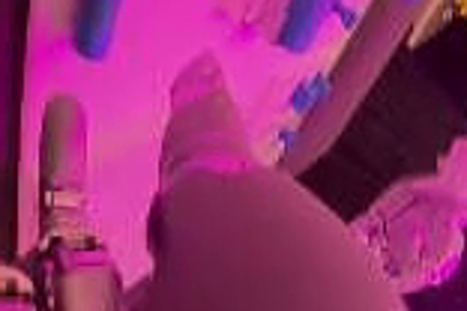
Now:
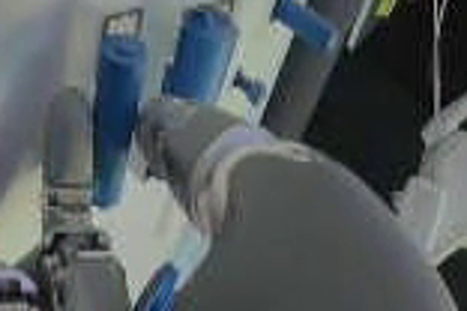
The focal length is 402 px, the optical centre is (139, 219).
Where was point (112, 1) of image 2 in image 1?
out of view
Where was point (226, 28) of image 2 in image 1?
out of view
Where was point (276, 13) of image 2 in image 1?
out of view
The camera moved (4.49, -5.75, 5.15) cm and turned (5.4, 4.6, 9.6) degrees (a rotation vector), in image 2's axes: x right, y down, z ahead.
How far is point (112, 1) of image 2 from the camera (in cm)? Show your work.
Same point in image 1: out of view, so can't triangulate
Estimated depth ≈ 12.0 cm
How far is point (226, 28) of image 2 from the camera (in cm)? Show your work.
Same point in image 1: out of view, so can't triangulate
Estimated depth ≈ 14.4 cm
